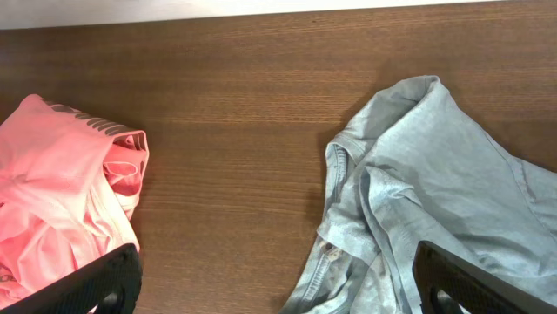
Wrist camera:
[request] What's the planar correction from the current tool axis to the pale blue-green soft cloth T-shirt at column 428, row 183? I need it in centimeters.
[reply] 15.1 cm right and 7.6 cm down
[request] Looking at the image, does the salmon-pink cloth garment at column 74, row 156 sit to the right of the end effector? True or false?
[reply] False
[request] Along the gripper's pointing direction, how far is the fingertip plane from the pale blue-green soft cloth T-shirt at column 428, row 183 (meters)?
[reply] 0.173 m
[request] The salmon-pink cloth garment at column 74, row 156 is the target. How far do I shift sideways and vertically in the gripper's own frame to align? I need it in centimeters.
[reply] 21.0 cm left and 5.3 cm down
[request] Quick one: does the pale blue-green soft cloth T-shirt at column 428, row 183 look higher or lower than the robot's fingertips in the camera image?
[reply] Higher
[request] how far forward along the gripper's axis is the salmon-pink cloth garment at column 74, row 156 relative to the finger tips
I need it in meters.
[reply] 0.187 m
